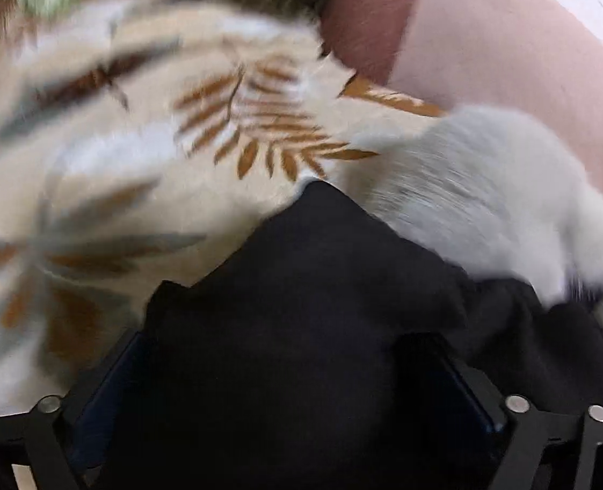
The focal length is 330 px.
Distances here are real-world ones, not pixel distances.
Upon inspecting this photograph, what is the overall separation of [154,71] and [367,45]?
9.17 inches

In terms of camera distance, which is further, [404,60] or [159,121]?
[404,60]

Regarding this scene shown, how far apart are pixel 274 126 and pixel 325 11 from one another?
0.211 m

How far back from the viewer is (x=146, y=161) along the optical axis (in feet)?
0.611

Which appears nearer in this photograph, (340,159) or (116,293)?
(116,293)

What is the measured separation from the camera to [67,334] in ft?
0.413

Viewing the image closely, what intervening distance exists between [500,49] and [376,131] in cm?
20.9

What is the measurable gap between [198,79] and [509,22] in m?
0.352

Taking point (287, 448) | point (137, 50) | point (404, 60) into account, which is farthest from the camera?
point (404, 60)

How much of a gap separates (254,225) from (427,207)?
0.314 ft

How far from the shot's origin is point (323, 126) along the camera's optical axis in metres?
0.252

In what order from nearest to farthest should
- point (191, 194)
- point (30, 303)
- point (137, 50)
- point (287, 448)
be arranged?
point (287, 448)
point (30, 303)
point (191, 194)
point (137, 50)

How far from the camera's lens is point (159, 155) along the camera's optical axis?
19.1cm

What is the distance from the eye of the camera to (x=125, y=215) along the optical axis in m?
0.167

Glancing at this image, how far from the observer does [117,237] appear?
15.9 centimetres

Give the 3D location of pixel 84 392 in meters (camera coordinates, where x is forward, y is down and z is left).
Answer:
(0.068, 0.040, 0.057)

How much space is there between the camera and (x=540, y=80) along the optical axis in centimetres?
28.8

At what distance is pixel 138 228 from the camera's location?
166 mm

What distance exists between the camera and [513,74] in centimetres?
29.3

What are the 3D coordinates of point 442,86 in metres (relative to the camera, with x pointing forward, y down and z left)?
(0.331, -0.184, -0.168)

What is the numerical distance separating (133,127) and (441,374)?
22.2 cm

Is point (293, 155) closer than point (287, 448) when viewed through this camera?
No

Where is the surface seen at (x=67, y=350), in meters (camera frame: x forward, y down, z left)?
(0.122, 0.051, 0.110)
